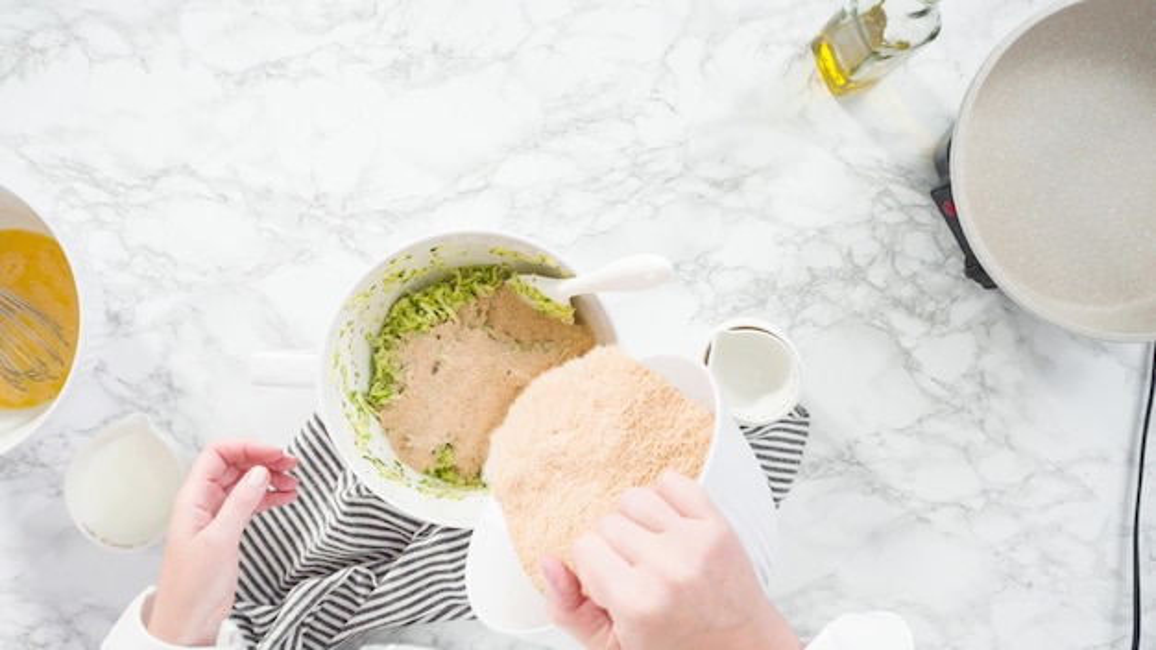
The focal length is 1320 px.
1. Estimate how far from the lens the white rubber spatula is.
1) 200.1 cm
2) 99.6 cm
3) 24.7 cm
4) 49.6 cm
2)
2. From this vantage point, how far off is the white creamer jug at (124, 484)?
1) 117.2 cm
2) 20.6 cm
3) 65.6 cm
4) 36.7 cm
1)
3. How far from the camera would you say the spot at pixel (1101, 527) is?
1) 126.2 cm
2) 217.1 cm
1)
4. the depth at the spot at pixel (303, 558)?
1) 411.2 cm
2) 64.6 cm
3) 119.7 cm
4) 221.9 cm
3)
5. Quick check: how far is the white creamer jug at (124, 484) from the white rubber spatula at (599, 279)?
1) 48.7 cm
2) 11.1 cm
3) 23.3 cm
1)
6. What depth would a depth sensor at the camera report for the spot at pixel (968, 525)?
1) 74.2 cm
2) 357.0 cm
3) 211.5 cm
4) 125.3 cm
4)
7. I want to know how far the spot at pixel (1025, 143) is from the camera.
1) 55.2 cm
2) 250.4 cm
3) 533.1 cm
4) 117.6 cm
4)
